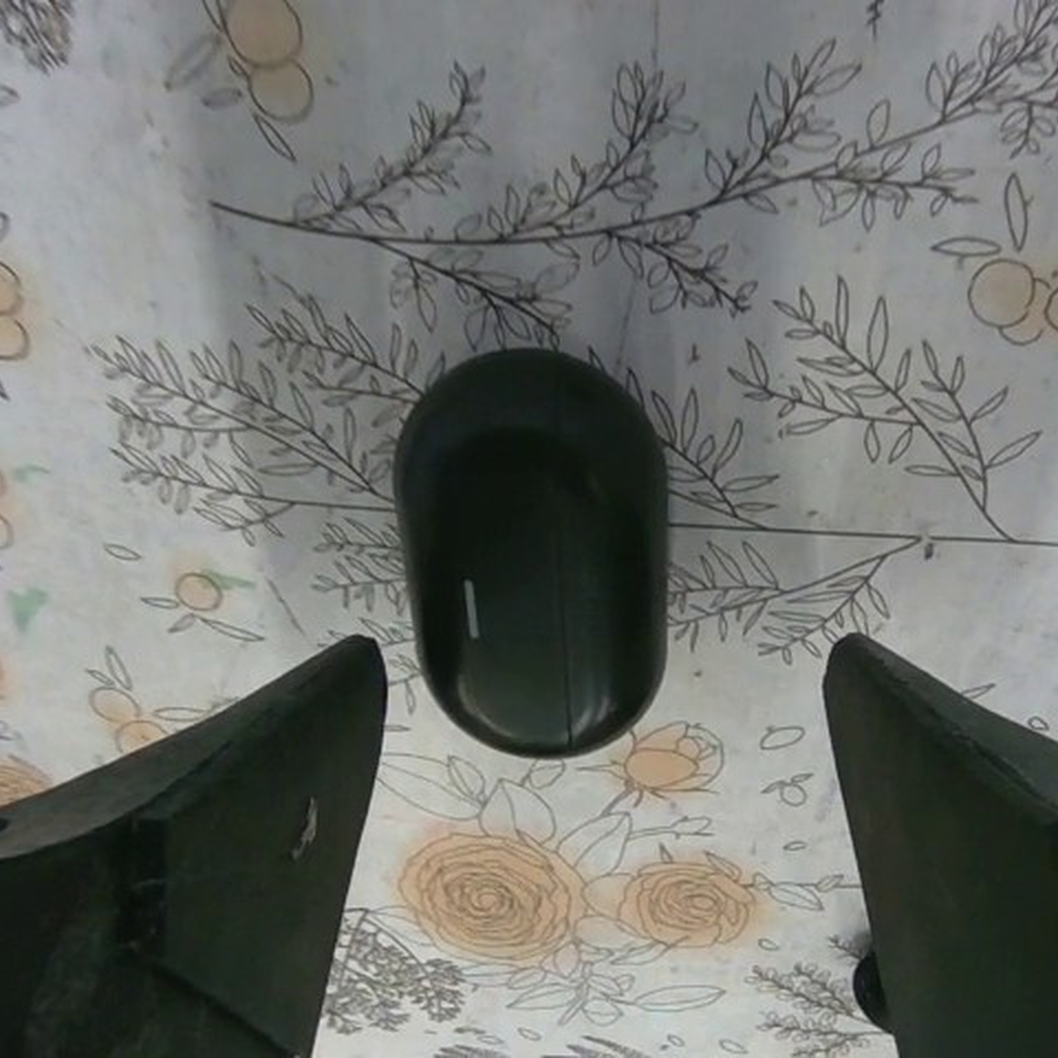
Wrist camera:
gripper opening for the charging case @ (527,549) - 3.8 centimeters
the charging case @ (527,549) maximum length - 5.9 centimeters
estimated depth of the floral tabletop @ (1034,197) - 12.5 centimeters
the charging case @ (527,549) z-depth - 12.9 centimeters
